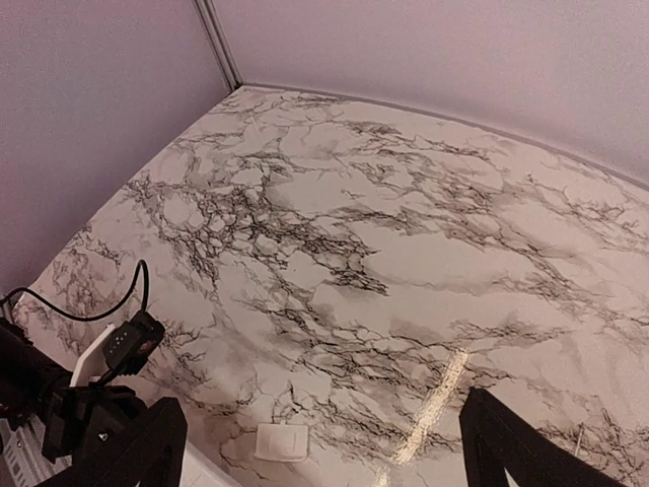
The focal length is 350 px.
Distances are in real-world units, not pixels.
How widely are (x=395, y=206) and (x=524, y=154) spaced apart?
0.22 meters

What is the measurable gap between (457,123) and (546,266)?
28.0cm

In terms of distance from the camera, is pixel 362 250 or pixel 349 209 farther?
pixel 349 209

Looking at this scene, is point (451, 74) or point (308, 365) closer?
point (308, 365)

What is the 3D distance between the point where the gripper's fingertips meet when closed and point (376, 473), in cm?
21.9

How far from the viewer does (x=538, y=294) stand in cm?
31.1

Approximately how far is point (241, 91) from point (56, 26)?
43.7 cm

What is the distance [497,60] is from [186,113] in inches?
26.04

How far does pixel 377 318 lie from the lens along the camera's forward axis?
341 millimetres

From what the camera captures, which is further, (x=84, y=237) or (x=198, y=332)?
(x=84, y=237)

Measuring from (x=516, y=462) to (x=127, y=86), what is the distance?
0.79 meters

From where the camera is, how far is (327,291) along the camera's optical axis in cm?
37.4

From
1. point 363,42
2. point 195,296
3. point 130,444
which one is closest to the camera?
point 130,444

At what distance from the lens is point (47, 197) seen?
0.54 m

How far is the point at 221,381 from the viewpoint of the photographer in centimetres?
33.3

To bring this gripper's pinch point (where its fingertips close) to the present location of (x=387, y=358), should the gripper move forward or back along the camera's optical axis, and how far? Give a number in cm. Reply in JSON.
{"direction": "forward", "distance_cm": 21.9}

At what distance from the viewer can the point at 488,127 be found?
1.652 feet

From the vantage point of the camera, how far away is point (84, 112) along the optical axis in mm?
547

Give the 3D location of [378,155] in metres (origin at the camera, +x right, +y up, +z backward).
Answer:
(0.090, 0.123, -0.492)

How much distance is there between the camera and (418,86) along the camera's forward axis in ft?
1.76

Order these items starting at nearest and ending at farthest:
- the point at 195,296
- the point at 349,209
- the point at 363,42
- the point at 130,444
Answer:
the point at 130,444 → the point at 195,296 → the point at 349,209 → the point at 363,42

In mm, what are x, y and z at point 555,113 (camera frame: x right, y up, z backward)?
(353, 189, -411)

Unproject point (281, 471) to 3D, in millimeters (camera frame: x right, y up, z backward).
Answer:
(-32, -206, -265)

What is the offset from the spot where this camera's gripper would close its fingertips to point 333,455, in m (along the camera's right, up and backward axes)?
(0.012, -0.136, -0.174)

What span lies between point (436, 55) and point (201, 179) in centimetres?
43.1

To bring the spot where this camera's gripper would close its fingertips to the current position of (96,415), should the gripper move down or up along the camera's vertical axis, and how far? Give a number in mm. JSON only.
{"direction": "down", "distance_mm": 79}

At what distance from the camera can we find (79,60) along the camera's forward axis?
0.49 m
